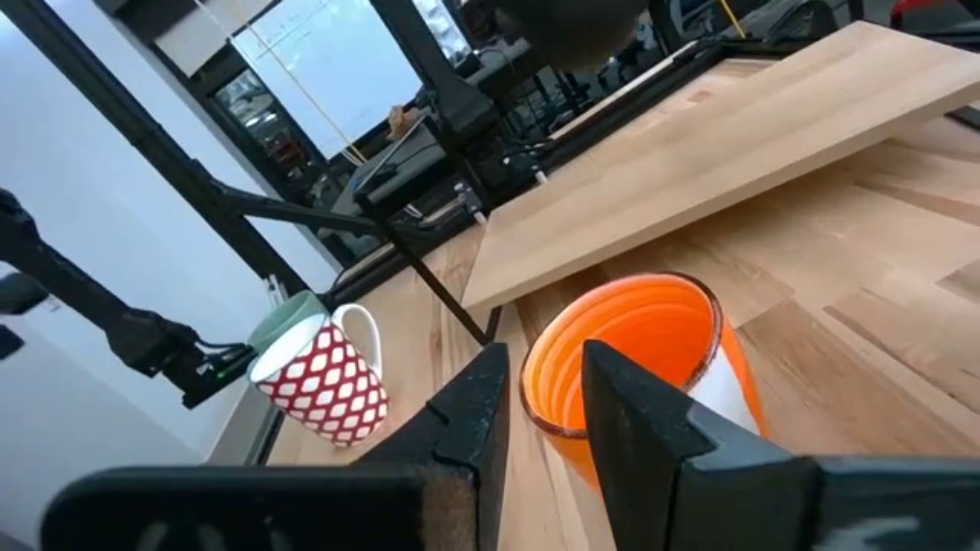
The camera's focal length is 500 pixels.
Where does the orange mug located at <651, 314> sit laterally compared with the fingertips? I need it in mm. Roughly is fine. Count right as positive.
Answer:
+59
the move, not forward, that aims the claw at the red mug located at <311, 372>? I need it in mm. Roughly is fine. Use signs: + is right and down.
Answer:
(-167, +162)
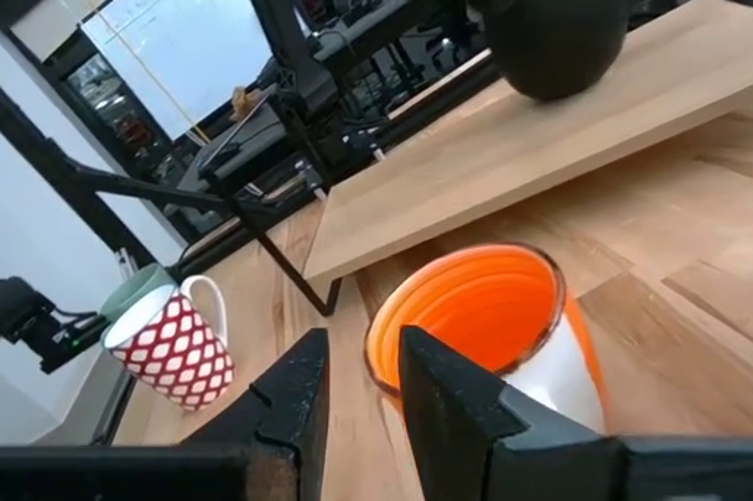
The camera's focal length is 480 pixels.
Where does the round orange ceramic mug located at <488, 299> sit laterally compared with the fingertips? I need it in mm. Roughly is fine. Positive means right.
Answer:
+71
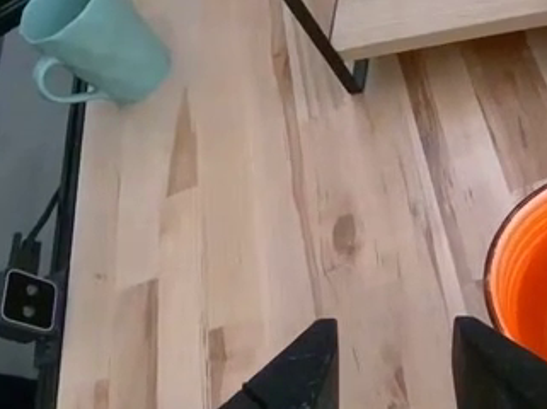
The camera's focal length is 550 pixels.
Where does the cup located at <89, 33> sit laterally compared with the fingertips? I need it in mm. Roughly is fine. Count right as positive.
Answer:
-223
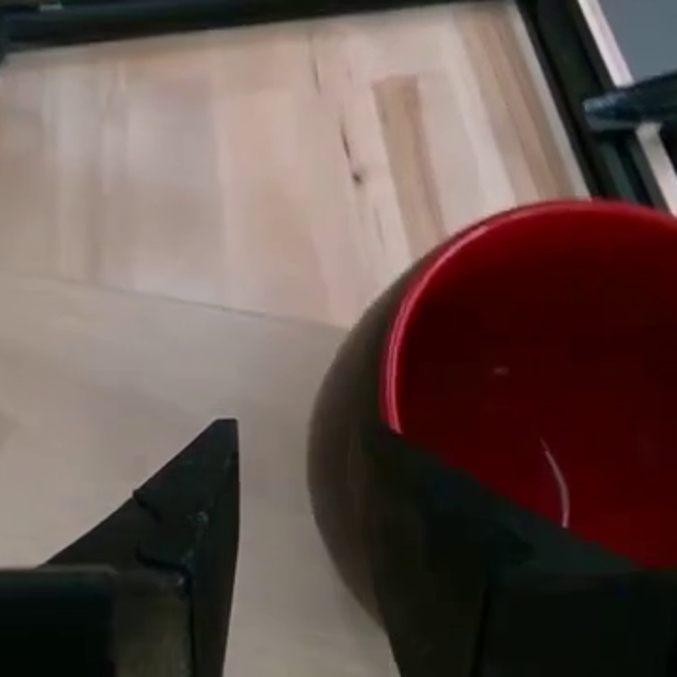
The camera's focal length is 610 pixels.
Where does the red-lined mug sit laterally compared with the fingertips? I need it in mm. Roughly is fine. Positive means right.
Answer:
+74
